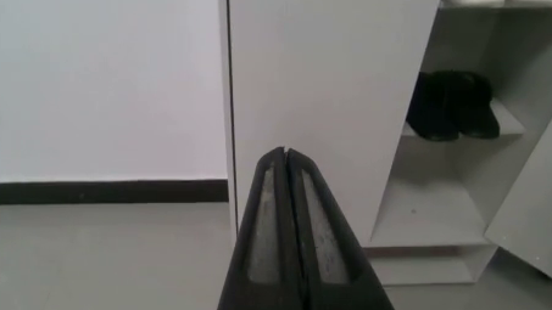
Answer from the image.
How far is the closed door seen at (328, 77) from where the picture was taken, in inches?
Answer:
Estimated at 20.3 inches.
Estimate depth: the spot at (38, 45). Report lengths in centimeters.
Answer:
That's 73.5 centimeters.
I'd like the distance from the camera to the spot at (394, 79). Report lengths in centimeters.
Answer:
It's about 53.3 centimeters away.
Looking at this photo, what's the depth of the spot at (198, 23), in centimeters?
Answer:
I'd estimate 73.6 centimeters.
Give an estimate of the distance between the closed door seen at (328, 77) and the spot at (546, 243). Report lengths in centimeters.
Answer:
Somewhere around 48.5 centimeters.
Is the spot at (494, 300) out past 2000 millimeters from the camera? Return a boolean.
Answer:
False
